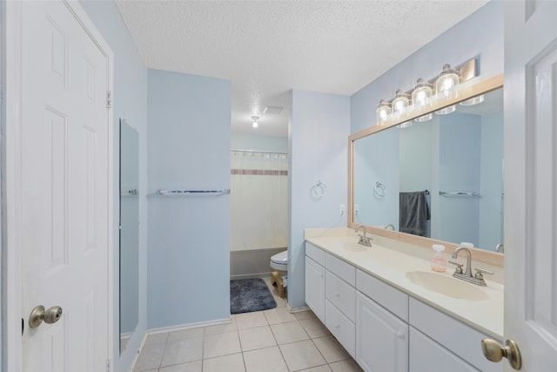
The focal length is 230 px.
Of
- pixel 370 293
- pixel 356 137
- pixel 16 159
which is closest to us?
pixel 16 159

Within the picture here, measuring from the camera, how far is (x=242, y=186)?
373 centimetres

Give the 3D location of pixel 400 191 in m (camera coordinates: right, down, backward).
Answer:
(1.12, 0.05, -2.12)

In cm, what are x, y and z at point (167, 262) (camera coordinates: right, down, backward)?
(-103, 71, -215)

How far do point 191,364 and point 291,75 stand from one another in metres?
2.58

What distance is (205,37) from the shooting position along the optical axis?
1670 mm

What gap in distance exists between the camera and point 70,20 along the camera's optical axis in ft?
2.93

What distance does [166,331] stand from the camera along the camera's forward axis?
2.16 m

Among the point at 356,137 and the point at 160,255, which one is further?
the point at 356,137

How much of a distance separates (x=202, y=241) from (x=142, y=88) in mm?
1453

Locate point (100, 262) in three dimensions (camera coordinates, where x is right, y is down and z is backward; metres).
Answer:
(-0.90, 0.39, -1.17)

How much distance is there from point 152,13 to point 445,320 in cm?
230

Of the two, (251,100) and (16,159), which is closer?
(16,159)

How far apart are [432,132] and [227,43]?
1.71m

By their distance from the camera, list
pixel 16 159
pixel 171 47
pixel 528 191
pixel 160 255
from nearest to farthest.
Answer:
pixel 528 191
pixel 16 159
pixel 171 47
pixel 160 255

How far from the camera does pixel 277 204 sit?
3.89 meters

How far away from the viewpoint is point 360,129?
8.21 feet

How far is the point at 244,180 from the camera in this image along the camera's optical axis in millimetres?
3740

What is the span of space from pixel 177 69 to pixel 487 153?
249 centimetres

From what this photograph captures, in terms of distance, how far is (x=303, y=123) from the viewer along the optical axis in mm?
2545

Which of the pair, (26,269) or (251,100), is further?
(251,100)

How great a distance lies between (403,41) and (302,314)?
105 inches

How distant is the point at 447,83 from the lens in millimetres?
1528
